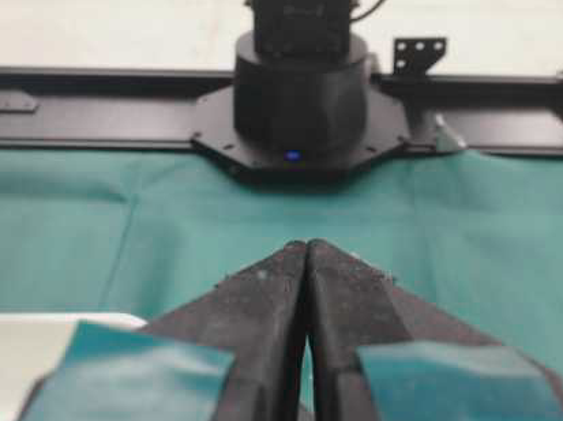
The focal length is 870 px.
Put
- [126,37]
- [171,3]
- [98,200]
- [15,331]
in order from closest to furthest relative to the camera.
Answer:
[15,331], [98,200], [126,37], [171,3]

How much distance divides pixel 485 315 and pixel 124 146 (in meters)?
0.381

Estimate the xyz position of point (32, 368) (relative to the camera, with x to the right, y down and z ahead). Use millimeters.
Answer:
(-159, 101, 553)

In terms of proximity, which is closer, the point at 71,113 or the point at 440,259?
the point at 440,259

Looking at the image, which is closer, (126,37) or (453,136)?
(453,136)

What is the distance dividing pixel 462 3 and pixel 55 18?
1.647 metres

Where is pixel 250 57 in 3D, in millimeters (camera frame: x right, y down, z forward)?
(-27, -134, 763)

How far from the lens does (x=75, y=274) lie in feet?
2.133

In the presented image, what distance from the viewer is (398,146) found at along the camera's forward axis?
798 millimetres

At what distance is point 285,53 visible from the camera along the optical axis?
2.520 ft

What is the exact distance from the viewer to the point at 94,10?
11.371ft

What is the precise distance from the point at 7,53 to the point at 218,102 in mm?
2417

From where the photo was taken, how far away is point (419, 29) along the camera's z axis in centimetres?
333.4

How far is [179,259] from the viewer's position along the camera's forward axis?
66.2 cm

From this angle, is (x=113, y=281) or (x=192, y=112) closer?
(x=113, y=281)

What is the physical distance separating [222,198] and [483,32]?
2.796 m

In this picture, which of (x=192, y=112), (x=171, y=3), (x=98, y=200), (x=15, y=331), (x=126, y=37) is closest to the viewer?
(x=15, y=331)

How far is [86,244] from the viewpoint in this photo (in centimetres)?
68.4

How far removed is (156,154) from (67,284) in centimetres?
20.1

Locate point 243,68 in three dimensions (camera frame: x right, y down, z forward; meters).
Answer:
(-0.034, -0.125, 0.769)

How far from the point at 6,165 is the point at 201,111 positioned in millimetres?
188

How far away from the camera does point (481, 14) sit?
3.508m

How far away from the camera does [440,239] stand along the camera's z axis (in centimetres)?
69.1
